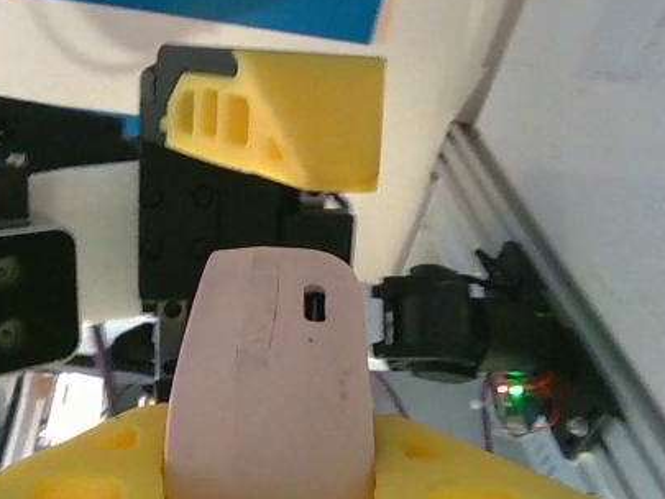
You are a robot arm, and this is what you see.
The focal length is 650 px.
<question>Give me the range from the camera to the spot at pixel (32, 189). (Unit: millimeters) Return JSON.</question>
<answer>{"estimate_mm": 182}</answer>
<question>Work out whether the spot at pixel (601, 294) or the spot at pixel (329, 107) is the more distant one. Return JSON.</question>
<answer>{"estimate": "spot at pixel (601, 294)"}</answer>
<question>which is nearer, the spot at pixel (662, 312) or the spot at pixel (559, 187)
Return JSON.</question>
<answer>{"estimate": "spot at pixel (662, 312)"}</answer>
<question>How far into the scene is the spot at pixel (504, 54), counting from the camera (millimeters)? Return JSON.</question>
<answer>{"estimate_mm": 683}</answer>
